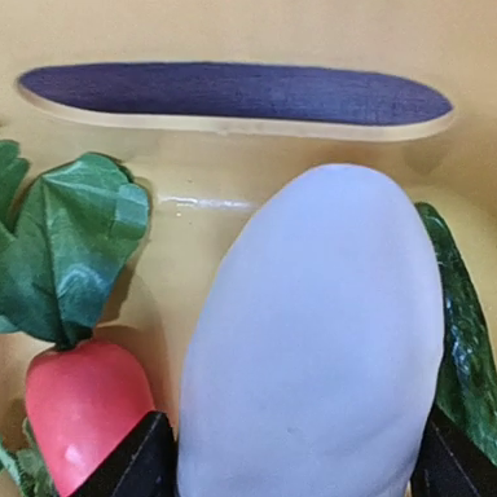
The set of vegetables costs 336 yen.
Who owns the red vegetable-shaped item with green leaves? I can't tell from the photo who owns it.
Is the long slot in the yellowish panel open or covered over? The slot is open, with a dark surface visible through it.
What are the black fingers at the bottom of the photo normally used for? Gripping and holding objects
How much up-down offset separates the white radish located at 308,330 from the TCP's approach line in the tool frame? Up: 4 cm.
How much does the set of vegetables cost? 336 yen
